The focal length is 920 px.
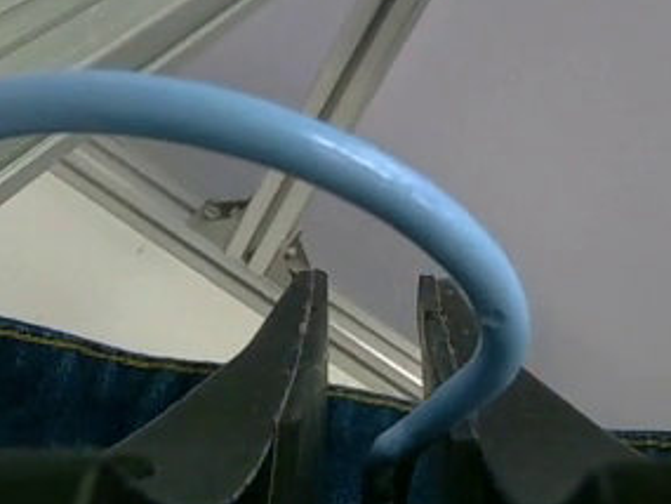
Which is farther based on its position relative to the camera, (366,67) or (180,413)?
(366,67)

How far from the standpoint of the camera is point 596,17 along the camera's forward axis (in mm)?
623

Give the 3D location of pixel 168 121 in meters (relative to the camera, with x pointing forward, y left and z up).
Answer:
(0.065, 0.012, 0.009)

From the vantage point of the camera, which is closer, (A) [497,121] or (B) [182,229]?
(A) [497,121]

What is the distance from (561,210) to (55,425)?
57.8cm

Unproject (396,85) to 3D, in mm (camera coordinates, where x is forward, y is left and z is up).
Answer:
(727, -50, 133)

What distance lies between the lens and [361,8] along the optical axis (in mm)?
608

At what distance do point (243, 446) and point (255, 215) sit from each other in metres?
0.673

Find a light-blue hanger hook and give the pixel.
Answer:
(231, 109)

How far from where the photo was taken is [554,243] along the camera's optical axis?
74.4 cm

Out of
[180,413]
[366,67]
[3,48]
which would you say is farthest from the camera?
[366,67]

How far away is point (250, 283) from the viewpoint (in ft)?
2.619

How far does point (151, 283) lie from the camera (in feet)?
2.586

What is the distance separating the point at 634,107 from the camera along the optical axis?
648mm

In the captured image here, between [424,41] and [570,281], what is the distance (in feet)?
0.770

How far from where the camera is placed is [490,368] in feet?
0.283

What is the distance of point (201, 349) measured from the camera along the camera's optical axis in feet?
2.511

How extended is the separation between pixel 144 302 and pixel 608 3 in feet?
1.428
